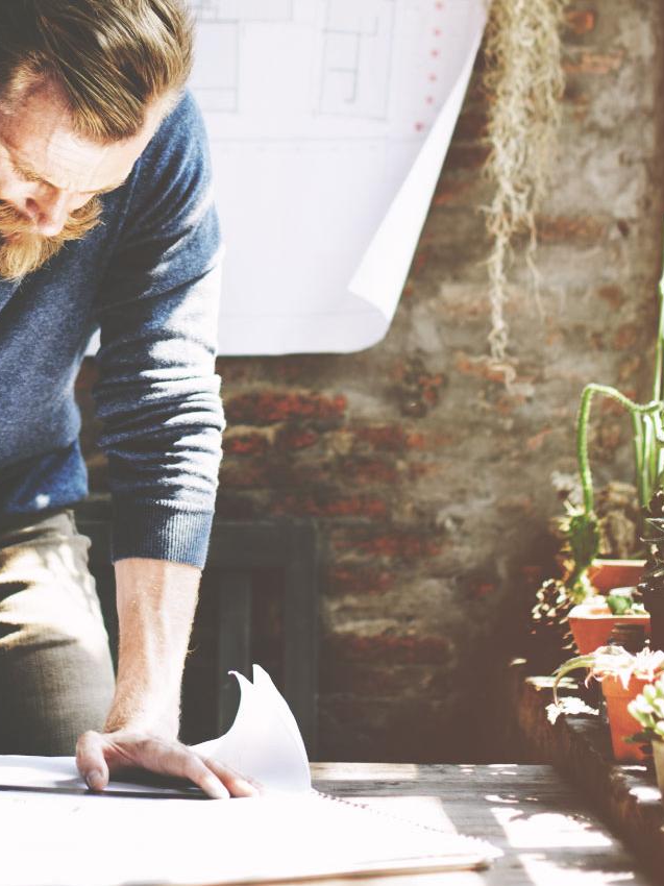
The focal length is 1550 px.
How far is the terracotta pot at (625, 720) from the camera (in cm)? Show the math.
Edge pixels: (620, 678), (624, 763)
Real span ~ 10.1 cm
Span in the image = sqrt((624 - 620)**2 + (763 - 678)**2) = 85 px
Distance = focal length * real span / span in the image = 1550 * 10.1 / 85 = 184.2 cm
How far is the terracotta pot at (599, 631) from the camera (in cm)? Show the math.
Edge pixels: (568, 630), (648, 630)
Real span ~ 12.6 cm
Span in the image = 648 - 568 = 80 px
Distance = focal length * real span / span in the image = 1550 * 12.6 / 80 = 244.1 cm
